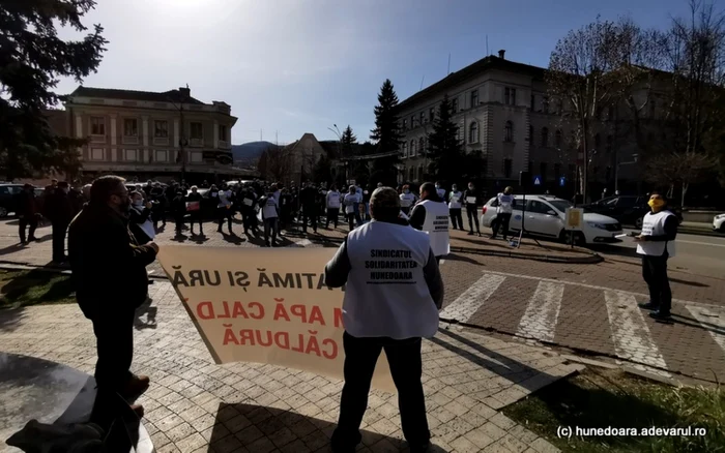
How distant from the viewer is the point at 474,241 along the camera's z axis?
50.6ft

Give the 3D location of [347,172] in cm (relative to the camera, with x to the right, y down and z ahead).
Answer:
(-181, -655, 5200)

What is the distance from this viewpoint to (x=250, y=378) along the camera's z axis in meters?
4.21

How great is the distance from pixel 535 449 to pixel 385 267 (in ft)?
5.99

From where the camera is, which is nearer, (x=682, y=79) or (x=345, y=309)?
(x=345, y=309)

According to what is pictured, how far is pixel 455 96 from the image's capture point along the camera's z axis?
199ft

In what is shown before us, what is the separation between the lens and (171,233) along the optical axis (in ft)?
55.4

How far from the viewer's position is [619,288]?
9.18 metres

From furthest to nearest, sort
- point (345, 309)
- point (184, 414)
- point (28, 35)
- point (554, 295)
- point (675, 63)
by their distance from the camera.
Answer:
point (675, 63) > point (28, 35) > point (554, 295) > point (184, 414) > point (345, 309)

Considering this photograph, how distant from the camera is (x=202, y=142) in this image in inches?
2312

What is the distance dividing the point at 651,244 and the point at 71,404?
7.66 metres

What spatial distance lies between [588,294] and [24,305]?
10162mm

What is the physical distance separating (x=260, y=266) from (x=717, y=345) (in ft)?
20.3

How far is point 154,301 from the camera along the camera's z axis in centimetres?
721

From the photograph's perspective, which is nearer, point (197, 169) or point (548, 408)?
point (548, 408)

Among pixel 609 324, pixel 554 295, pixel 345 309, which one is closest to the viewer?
pixel 345 309

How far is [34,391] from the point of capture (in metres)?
3.00

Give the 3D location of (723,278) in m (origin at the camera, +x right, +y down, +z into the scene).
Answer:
(8.86, 1.28, 10.59)

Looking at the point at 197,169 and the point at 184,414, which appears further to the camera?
the point at 197,169

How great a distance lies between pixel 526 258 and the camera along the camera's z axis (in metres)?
12.6

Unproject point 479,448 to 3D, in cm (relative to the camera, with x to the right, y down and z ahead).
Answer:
(86, 164, 318)

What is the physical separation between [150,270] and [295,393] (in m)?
7.25

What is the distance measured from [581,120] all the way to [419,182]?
1413 inches
